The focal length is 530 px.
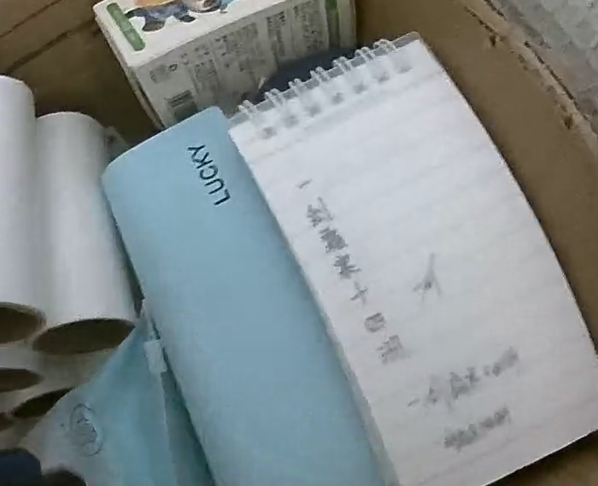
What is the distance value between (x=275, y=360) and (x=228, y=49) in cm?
11.3

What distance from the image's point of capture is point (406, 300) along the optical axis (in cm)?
16.1

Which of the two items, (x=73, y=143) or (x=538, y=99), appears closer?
(x=538, y=99)

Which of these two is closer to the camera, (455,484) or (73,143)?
(455,484)

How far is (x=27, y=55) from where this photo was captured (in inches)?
7.56

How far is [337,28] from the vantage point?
0.645ft

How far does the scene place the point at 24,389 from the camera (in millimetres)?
193

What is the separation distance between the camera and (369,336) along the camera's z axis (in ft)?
0.526

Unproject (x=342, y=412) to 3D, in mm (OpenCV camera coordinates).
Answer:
(15, 53, 162)

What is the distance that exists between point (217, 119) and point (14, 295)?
3.79 inches

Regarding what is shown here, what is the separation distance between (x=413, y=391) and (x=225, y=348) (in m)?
0.063

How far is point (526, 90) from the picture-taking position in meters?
0.145

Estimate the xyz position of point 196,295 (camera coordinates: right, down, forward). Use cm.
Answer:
(-3.5, 1.8, 17.6)

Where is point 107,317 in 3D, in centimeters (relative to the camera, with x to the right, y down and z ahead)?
(-6.6, 2.5, 17.3)

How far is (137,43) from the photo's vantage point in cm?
17.6

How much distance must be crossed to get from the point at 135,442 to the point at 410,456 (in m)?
0.102

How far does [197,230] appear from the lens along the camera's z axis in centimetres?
18.1

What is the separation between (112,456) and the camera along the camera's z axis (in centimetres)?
18.1

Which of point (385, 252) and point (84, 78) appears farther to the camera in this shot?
point (84, 78)

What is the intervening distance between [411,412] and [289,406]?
40mm

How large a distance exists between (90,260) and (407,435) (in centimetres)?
12.3
